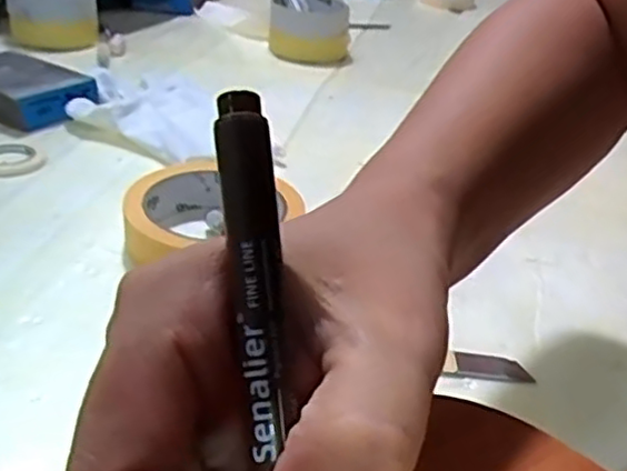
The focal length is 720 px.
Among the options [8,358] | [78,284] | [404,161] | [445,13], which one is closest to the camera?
[404,161]

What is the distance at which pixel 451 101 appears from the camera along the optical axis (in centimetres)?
25.2

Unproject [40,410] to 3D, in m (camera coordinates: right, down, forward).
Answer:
(-0.115, 0.074, 0.303)

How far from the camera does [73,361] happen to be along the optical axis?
32.7 cm

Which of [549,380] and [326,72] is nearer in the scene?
[549,380]

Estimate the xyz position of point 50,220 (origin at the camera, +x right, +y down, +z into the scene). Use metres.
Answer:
(-0.153, -0.008, 0.432)

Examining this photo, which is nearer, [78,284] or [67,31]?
[78,284]

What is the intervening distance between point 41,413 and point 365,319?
21.5 centimetres

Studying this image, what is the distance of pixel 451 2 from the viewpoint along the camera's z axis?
1.018m

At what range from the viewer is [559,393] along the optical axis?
33.4cm

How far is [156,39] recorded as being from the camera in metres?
0.763

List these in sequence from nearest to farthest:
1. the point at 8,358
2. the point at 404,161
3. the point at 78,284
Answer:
the point at 404,161, the point at 8,358, the point at 78,284

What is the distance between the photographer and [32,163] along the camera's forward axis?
0.493 meters

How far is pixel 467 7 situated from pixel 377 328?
95.2cm

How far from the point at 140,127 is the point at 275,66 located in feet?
0.791

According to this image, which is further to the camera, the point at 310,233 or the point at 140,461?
the point at 310,233

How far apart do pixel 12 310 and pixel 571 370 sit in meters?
0.279

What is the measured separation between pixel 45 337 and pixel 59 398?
4.5 centimetres

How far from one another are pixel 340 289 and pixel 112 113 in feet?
1.397

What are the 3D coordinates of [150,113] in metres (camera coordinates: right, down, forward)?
(-0.119, -0.088, 0.546)

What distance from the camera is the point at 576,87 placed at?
10.63 inches

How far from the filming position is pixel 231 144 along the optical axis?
14.2 cm

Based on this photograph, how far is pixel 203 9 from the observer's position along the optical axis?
86.6cm
